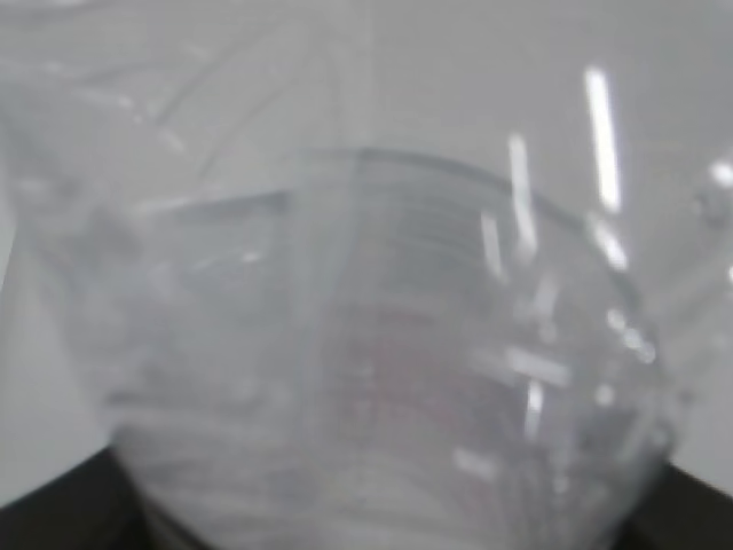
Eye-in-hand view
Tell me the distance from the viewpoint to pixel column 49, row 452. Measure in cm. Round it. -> About 41 cm.
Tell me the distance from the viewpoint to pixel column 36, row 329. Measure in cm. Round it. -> About 44 cm.
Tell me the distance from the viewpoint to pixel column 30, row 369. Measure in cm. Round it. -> About 43 cm.
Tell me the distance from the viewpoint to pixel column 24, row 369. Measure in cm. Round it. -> About 43 cm.
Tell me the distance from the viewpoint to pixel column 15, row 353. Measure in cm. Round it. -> About 43 cm.
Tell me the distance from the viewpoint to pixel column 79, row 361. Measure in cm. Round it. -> About 43 cm.
